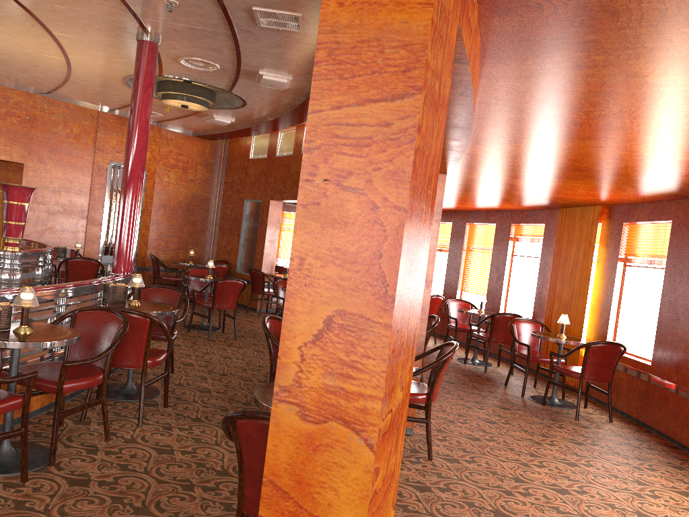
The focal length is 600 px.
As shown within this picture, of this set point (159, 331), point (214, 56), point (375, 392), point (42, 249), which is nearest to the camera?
point (375, 392)

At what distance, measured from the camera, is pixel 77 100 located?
32.0 ft

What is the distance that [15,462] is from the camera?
3256mm

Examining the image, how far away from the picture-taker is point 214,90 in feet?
28.6

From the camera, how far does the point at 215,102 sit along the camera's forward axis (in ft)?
29.2

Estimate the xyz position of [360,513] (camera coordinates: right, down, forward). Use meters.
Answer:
(0.04, 0.56, 1.35)

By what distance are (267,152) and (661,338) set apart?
7.58m

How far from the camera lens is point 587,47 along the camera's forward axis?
2.21 metres

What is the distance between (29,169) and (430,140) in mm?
9575

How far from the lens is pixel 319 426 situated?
138 centimetres

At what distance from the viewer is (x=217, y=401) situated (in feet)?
16.2

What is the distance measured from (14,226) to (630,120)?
638 centimetres

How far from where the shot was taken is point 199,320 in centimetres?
910

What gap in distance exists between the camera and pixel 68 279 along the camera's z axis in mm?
8028

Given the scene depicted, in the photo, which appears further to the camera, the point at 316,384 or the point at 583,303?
the point at 583,303

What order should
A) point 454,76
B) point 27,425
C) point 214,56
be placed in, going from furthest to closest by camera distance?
point 214,56
point 27,425
point 454,76

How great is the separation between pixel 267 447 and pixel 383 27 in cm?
101

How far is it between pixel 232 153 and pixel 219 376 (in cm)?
721

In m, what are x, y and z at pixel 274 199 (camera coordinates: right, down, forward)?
(-1.26, -1.21, 10.72)

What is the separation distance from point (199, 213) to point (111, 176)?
1.98 metres

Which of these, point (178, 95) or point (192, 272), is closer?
point (178, 95)

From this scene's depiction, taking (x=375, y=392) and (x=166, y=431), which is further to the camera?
(x=166, y=431)

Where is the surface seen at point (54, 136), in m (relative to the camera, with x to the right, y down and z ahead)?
(-4.69, -2.11, 9.67)
